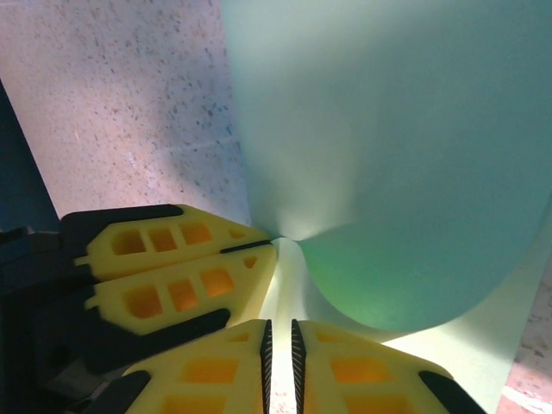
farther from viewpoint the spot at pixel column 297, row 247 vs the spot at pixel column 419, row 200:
The spot at pixel column 297, row 247.
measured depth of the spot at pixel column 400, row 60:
74 millimeters.
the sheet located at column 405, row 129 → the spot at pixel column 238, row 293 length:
68 millimeters.
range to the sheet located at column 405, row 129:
79 millimeters.
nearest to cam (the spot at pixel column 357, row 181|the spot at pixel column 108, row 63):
The spot at pixel column 357, row 181.
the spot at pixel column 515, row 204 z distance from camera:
68 millimeters.
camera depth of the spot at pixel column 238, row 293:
107 millimeters.
